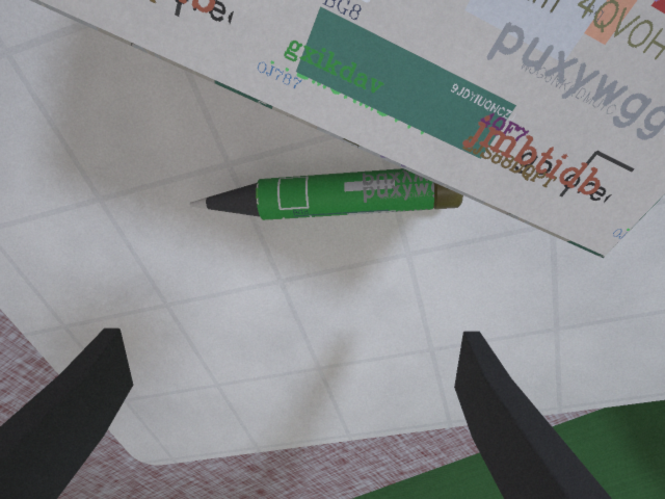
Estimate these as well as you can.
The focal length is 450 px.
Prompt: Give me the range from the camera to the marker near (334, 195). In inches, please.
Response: 6.0 inches

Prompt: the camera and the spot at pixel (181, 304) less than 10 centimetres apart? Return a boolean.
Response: False

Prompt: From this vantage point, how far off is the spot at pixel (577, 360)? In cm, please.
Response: 20.7 centimetres

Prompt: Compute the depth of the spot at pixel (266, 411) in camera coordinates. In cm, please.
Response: 23.9 centimetres

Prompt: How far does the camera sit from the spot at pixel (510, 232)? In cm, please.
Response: 17.2 centimetres

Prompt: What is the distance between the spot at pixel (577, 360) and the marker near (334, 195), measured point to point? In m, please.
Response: 0.143 metres

